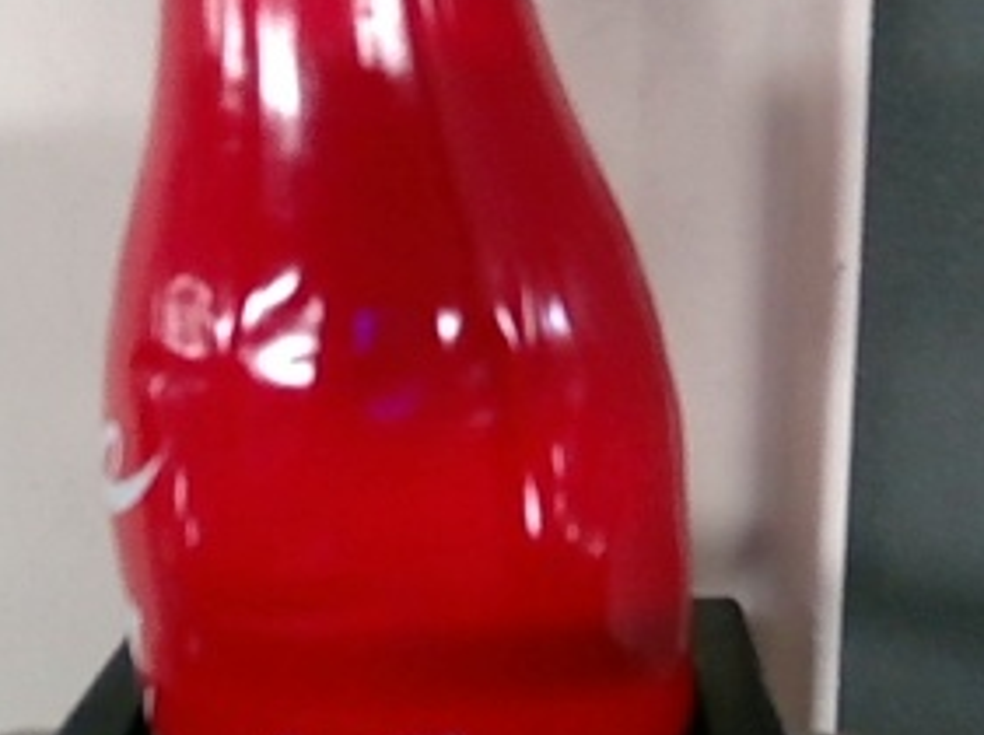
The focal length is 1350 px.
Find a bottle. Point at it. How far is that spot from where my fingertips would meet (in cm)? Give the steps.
Where the fingertips would meet: pixel (428, 661), depth ≈ 15.5 cm
Bottle: pixel (400, 449), depth ≈ 10.8 cm
Forward = object depth - fingertip depth = 10.8 - 15.5 = -4.7 cm
Right of the fingertips ≈ 0.1 cm
Down from the fingertips ≈ -3.3 cm
Distance = √(forward² + right² + down²) = √((-4.7)² + 0.1² + (-3.3)²) = 5.7 cm
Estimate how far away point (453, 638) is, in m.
0.11
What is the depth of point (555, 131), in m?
0.11
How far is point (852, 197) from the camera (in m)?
0.17
